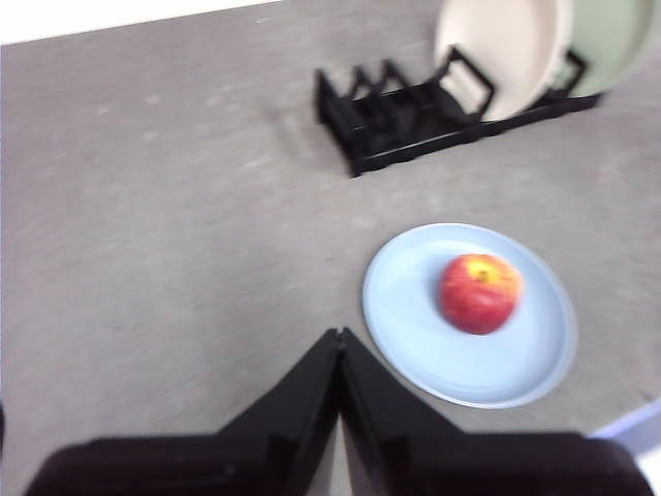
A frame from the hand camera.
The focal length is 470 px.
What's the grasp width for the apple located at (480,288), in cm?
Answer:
7.2 cm
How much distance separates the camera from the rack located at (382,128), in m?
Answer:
0.598 m
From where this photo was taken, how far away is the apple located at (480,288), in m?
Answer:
0.431 m
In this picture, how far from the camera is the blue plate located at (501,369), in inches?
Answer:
17.3 in
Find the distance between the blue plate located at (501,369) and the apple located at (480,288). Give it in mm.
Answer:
80 mm
